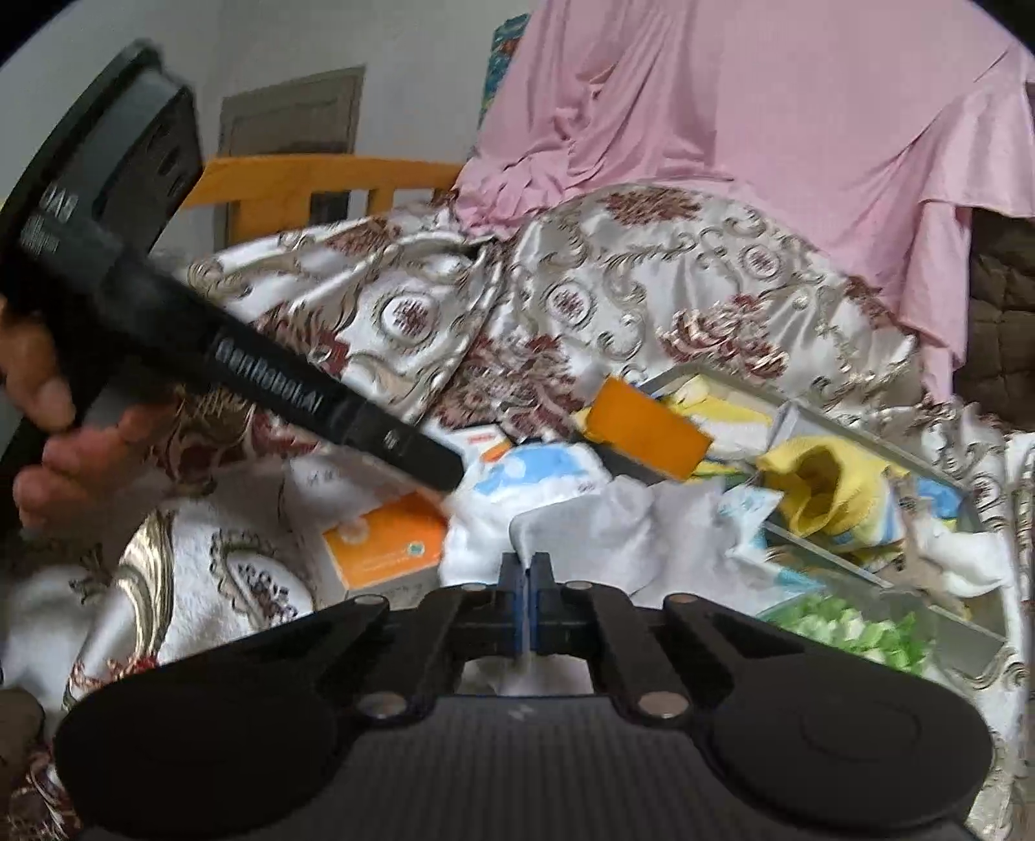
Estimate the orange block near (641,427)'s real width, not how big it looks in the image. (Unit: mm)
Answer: Close to 42 mm.
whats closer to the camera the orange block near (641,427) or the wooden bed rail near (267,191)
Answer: The orange block, it seems.
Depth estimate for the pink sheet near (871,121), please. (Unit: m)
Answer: Somewhere near 0.639 m.
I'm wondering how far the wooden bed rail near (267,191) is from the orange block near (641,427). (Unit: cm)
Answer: ~54.6 cm
